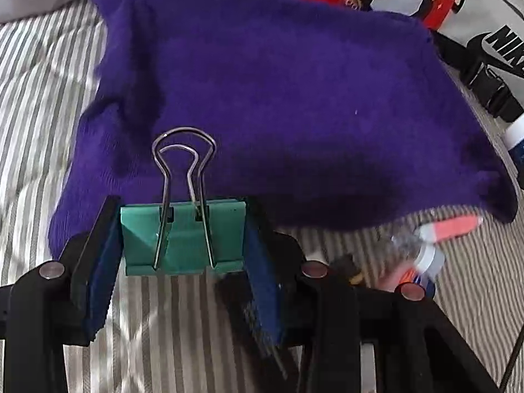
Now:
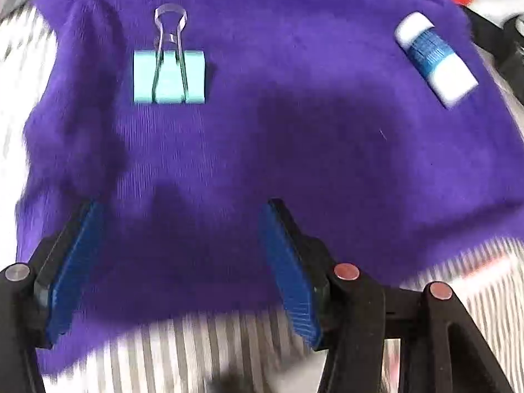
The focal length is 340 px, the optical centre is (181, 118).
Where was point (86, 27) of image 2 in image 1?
[132, 18]
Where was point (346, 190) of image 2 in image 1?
[328, 145]
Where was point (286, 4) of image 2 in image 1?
[281, 16]
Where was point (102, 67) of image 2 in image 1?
[143, 46]
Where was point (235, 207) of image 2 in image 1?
[243, 147]
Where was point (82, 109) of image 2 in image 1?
[133, 66]
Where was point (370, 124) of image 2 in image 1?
[346, 105]
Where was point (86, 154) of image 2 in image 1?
[137, 93]
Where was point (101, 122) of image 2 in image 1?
[144, 80]
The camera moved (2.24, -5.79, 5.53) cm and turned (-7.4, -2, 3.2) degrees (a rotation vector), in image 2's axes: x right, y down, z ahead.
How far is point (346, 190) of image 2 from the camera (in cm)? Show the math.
Match in image 1: (328, 145)
Lens distortion: too large to triangulate
Depth ≈ 17.8 cm
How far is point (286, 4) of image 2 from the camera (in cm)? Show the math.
Match in image 1: (281, 16)
Lens distortion: too large to triangulate
Depth ≈ 23.7 cm
